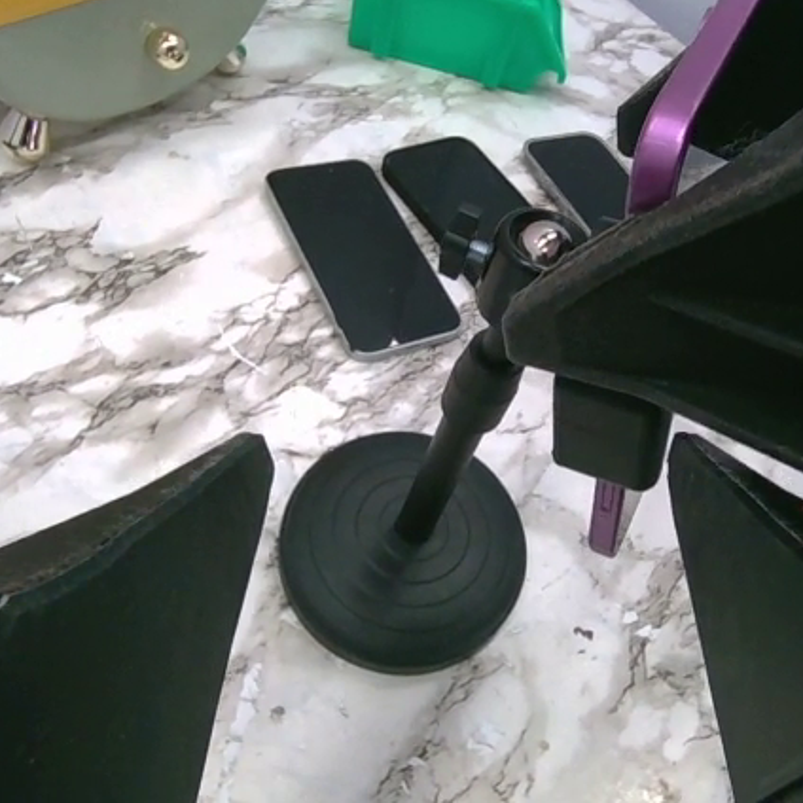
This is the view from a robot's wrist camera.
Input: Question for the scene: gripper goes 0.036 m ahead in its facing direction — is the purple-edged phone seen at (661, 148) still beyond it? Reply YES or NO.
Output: NO
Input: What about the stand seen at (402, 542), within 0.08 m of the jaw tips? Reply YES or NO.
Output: NO
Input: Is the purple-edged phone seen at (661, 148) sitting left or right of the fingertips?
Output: right
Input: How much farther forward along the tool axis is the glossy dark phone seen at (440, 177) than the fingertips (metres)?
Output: 0.328 m
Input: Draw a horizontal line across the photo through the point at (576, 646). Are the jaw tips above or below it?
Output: above
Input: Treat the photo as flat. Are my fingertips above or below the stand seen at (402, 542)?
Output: above
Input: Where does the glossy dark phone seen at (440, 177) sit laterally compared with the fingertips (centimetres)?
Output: 3.4 cm to the left
